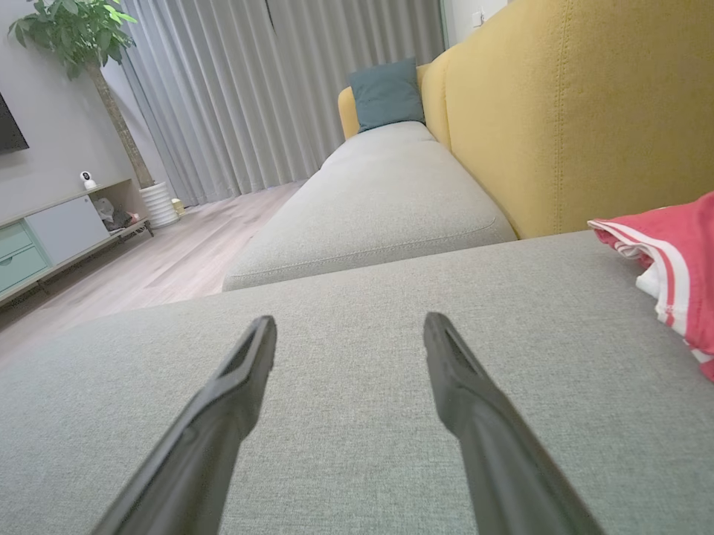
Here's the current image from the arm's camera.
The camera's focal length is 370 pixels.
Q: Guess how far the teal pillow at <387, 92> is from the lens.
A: 2.62 m
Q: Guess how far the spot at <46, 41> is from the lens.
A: 2.65 m
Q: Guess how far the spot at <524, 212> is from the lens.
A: 0.62 m
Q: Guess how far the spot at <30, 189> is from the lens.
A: 2.38 m
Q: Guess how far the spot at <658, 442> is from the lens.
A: 0.17 m
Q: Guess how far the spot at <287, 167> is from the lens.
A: 3.86 m
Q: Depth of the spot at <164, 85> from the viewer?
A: 3.61 m
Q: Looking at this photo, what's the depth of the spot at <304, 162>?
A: 3.82 m
